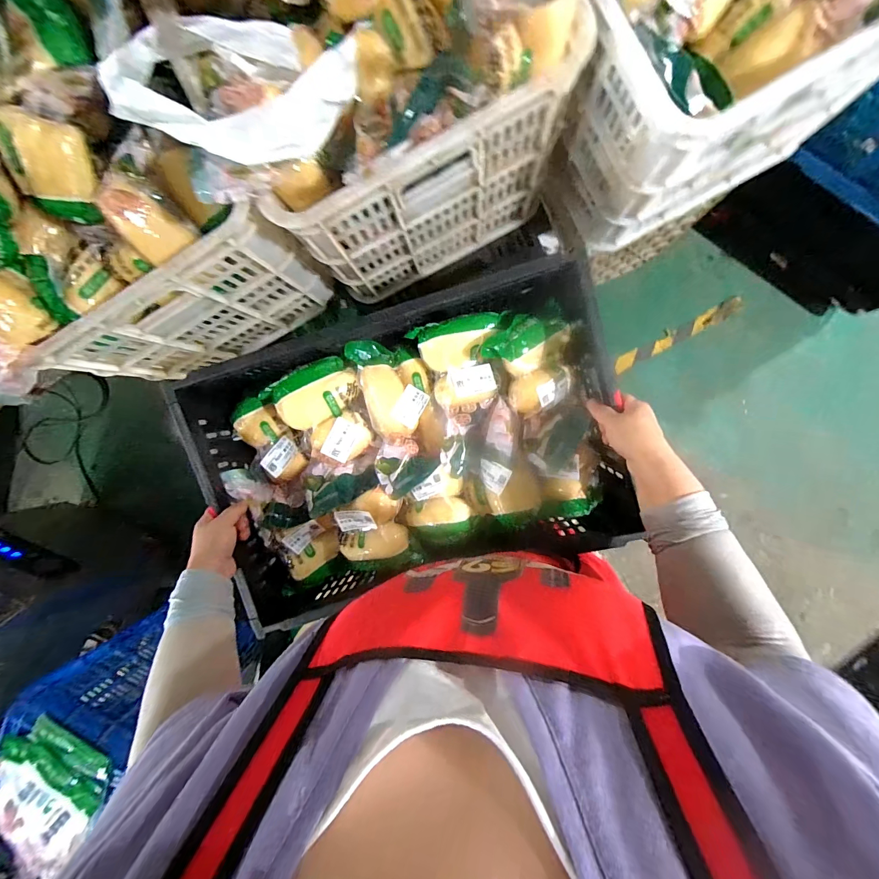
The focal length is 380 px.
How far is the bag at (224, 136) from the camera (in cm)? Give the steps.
Opposite edges: (97, 65), (343, 111)
Actual span ≈ 27.2 cm
Span in the image = sqrt((343 - 97)^2 + (111 - 65)^2) = 250 px
Depth = focal length * actual span / span in the image = 380 * 27.2 / 250 = 41.3 cm
